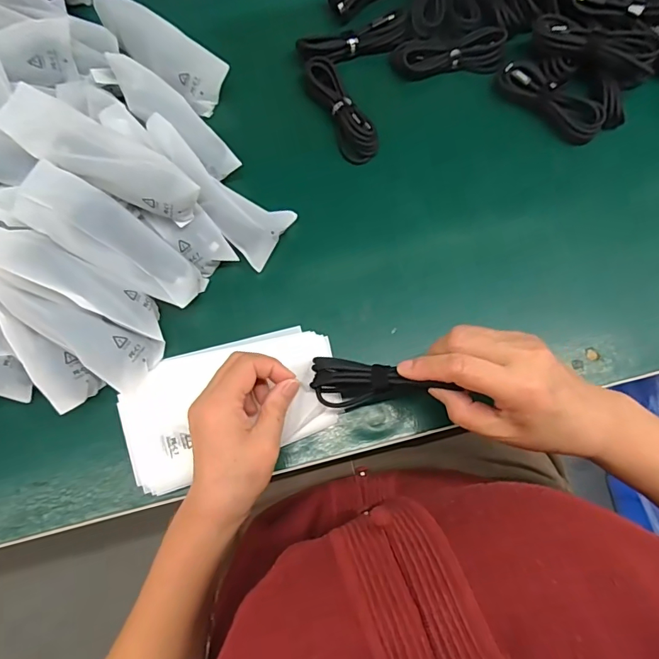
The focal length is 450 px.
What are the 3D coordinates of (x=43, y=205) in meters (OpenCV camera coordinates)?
(-0.222, -0.096, 0.345)

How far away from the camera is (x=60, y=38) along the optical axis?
0.42 meters

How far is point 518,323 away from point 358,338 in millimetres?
152

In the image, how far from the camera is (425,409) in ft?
1.24

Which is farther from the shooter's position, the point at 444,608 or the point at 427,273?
the point at 427,273

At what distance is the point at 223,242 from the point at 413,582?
307mm

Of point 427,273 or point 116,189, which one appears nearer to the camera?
point 116,189

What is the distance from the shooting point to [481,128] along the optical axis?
0.45 meters

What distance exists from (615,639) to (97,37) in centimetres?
59.4

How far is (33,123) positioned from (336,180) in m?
0.25

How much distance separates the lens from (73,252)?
36.5 cm

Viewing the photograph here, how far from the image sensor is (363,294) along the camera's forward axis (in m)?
0.42

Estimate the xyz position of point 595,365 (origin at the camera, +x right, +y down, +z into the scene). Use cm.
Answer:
(22.9, 3.2, 39.4)

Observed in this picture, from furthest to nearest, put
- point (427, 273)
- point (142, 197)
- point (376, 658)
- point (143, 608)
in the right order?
point (427, 273) > point (142, 197) > point (143, 608) > point (376, 658)

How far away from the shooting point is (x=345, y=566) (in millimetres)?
219

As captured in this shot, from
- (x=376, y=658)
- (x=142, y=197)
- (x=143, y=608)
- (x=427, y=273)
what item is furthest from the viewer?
(x=427, y=273)

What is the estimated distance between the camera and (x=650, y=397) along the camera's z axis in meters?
0.91

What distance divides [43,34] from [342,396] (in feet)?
1.38

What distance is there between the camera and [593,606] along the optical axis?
185 millimetres

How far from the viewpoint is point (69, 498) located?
1.163 feet

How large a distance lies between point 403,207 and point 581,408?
0.24 meters

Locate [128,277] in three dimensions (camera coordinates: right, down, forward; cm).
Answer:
(-17.1, -4.4, 37.8)

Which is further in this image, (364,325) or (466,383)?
(364,325)
